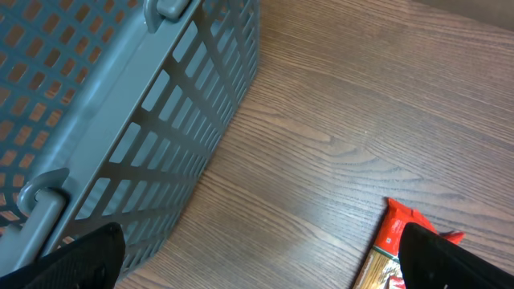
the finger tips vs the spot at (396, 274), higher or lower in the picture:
higher
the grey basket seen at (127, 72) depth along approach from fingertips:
50 mm
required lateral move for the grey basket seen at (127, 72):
left
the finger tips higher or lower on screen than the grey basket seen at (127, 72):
lower
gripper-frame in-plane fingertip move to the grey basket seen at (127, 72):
left: 59 mm and up: 50 mm
